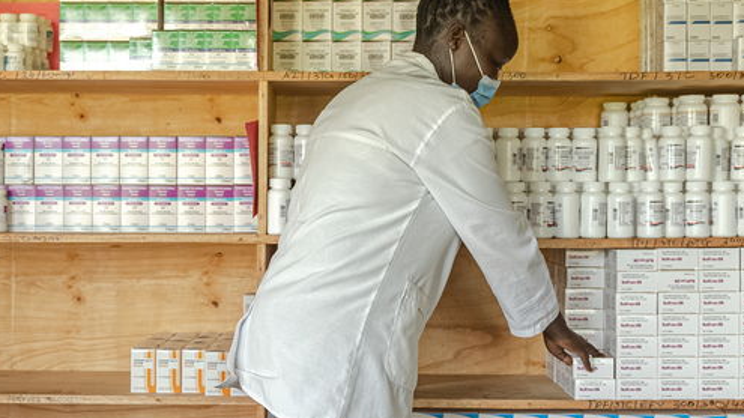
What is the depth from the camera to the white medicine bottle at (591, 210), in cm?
247.3
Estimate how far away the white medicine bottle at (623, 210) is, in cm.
246.7
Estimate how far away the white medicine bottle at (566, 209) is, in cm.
247.7
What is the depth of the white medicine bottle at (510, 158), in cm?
248.8
